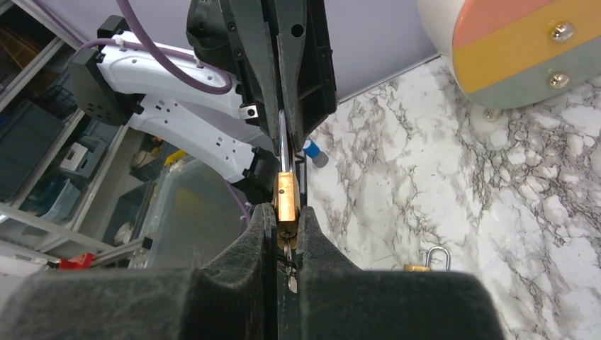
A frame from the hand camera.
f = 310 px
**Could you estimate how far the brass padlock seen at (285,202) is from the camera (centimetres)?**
roughly 13.6cm

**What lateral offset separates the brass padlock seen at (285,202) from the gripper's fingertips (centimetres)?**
0.2cm left

